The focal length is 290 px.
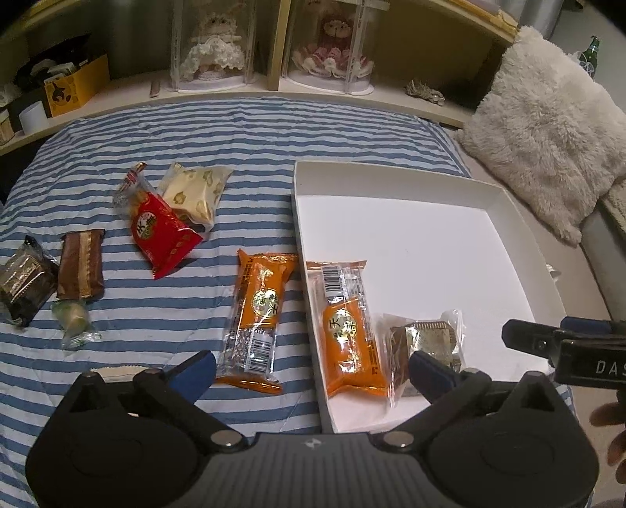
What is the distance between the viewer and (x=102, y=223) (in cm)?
25.9

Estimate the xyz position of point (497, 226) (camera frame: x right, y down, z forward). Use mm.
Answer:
(286, -91, 380)

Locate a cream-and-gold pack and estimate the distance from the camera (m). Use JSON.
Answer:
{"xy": [196, 191], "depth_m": 0.276}

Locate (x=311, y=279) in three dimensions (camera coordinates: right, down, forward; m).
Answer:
(-0.001, -0.005, 0.258)

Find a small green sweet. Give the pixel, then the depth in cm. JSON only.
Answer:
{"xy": [74, 319], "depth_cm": 19.6}

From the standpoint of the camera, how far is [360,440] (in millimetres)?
60

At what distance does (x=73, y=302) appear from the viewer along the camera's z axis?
0.667 ft

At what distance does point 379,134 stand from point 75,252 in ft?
1.52

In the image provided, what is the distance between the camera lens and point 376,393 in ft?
0.74

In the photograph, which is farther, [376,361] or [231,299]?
[231,299]

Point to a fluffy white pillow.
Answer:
[548,128]

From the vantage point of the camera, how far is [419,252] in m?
0.33

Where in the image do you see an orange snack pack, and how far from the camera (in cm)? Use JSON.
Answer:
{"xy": [350, 332], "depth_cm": 23.5}

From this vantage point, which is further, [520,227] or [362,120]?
[362,120]

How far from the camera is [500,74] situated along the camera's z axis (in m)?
0.39

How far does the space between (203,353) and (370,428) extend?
0.16 meters

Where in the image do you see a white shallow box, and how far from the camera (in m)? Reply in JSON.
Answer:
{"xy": [509, 218], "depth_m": 0.356}

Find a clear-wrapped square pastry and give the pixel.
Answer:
(427, 344)

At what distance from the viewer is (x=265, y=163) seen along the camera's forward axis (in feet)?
1.15

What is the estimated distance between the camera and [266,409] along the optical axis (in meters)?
0.22

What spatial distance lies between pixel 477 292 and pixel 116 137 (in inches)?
21.64

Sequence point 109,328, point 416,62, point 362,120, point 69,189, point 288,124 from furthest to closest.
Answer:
point 416,62
point 362,120
point 288,124
point 69,189
point 109,328

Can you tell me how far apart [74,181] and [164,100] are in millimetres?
244
